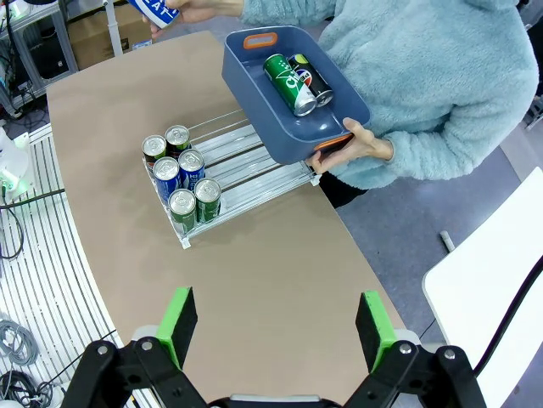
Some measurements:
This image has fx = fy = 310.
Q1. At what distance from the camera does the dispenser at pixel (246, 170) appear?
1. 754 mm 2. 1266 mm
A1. 1.

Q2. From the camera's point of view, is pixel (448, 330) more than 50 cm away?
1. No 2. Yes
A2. 2.

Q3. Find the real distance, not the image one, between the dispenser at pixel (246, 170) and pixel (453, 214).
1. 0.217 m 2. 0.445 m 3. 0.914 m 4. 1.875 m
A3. 4.

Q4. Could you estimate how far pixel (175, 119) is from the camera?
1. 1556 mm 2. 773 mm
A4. 2.

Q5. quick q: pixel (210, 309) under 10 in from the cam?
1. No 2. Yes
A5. 1.

